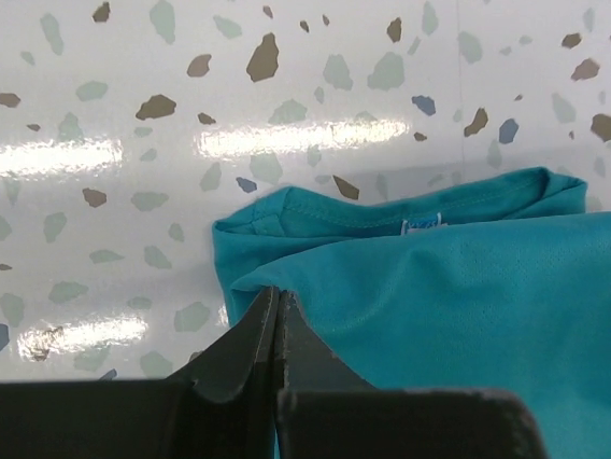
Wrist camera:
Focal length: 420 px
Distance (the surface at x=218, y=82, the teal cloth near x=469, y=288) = 15.1 cm
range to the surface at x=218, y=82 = 20.6 cm
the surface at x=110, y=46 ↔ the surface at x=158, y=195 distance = 7.2 cm
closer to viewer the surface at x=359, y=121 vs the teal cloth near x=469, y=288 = the teal cloth near x=469, y=288
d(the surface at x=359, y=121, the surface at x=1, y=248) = 18.6 cm
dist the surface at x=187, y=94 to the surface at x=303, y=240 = 9.3 cm
